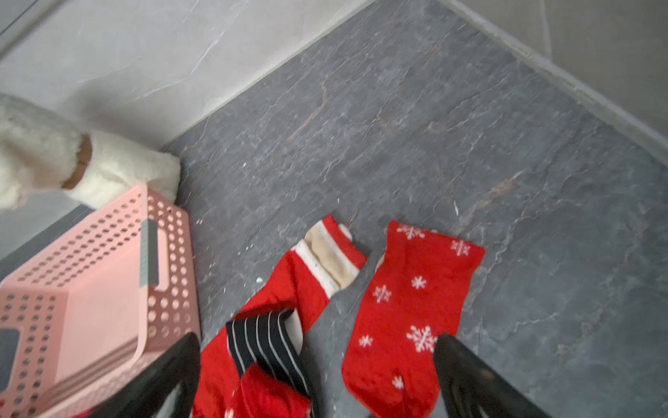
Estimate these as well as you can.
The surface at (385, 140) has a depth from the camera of 0.312 meters.
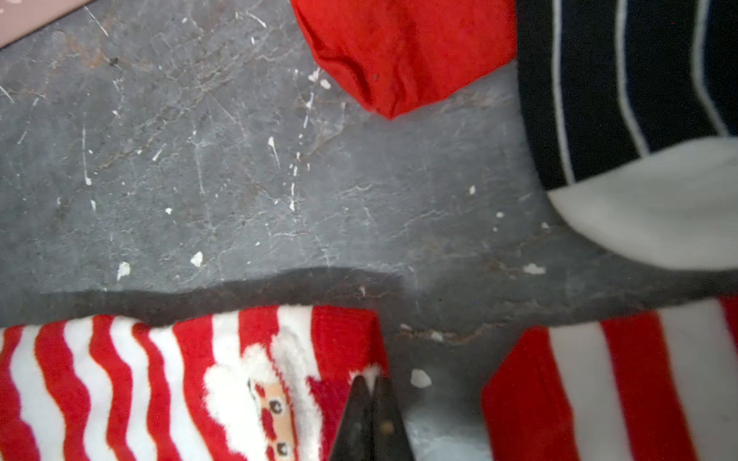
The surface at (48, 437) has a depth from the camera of 0.179 meters.
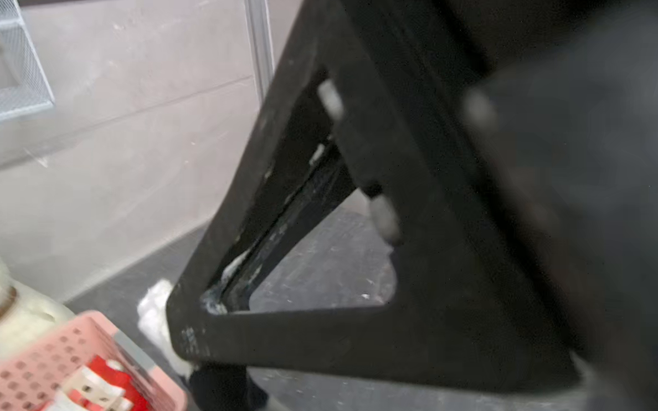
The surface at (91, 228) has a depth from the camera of 0.610 meters.
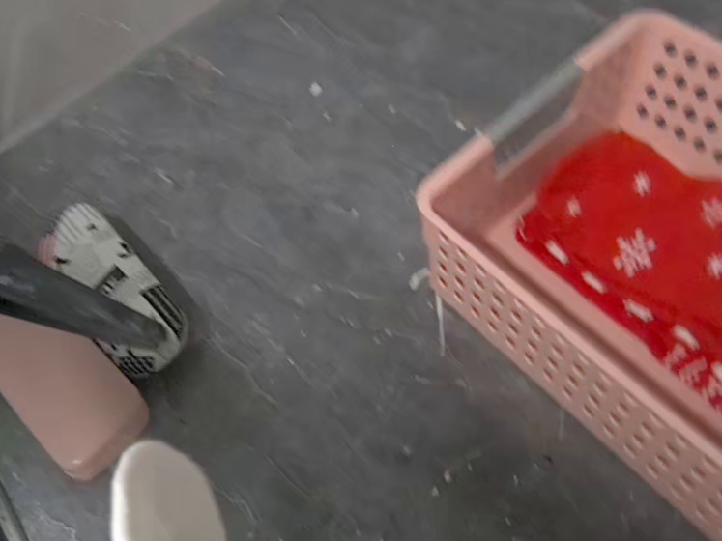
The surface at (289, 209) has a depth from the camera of 0.510 meters.
